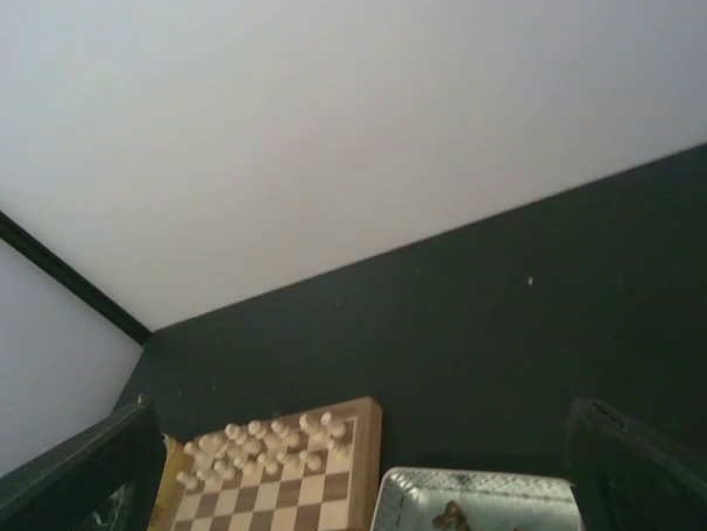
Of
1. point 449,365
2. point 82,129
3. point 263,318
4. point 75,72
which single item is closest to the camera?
point 449,365

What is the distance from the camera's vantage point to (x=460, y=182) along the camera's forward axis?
675 mm

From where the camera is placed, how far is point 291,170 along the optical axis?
69.6cm

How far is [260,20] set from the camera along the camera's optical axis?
553 mm

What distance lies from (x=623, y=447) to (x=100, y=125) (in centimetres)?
77.9

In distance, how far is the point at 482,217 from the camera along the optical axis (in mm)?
711

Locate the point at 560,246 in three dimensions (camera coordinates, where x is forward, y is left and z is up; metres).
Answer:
(0.581, -0.265, 0.024)

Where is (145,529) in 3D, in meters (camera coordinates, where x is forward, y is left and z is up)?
(0.086, 0.040, -0.051)

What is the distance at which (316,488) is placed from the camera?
1.585 feet

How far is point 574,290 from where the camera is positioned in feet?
1.718

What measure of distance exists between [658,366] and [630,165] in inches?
12.71

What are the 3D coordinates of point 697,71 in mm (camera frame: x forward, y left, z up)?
(536, -406, 229)

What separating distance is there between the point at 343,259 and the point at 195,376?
1.092 feet

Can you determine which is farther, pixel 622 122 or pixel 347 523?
pixel 622 122

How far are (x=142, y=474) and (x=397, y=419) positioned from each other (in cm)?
46.7

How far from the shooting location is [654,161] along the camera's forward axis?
0.605 meters

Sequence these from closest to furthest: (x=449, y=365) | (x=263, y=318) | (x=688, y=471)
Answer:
(x=688, y=471) < (x=449, y=365) < (x=263, y=318)

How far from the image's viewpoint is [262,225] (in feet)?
2.549

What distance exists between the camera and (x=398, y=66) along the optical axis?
22.55 inches

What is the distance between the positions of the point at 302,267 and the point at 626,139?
0.539 metres

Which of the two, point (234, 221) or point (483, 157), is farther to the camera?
point (234, 221)

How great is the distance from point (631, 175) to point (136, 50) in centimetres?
67.9

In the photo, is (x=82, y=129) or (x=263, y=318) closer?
(x=82, y=129)
